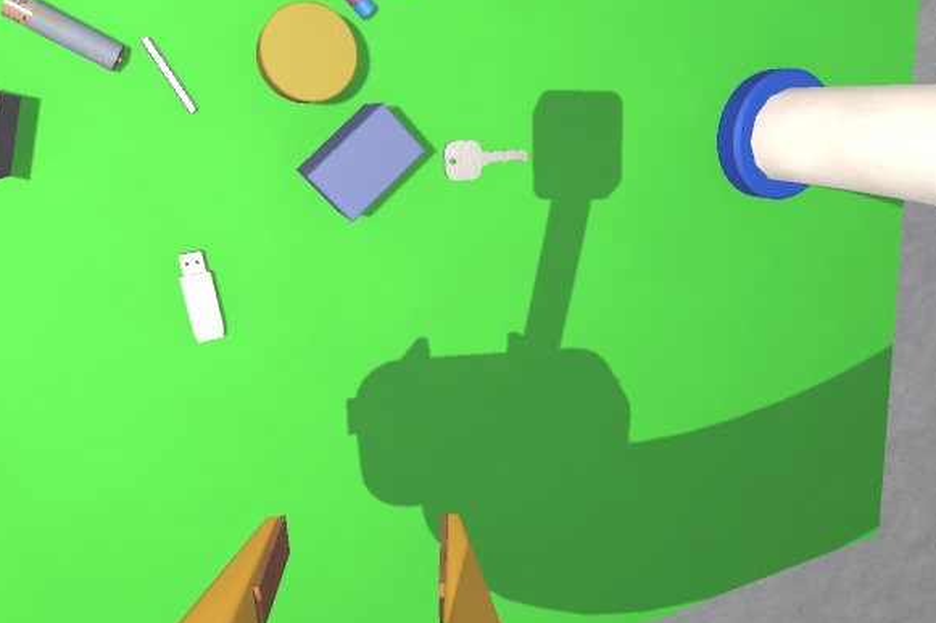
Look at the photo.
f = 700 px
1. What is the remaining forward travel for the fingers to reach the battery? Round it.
0.22 metres.
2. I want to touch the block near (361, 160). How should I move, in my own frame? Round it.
Left by 0.03 metres, up by 0.05 metres, forward by 0.22 metres.
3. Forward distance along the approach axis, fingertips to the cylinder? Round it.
0.23 metres.
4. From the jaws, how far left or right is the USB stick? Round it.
Left by 0.12 metres.
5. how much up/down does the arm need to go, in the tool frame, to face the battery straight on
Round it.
Up by 0.11 metres.
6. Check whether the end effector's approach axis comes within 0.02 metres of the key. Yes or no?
No.
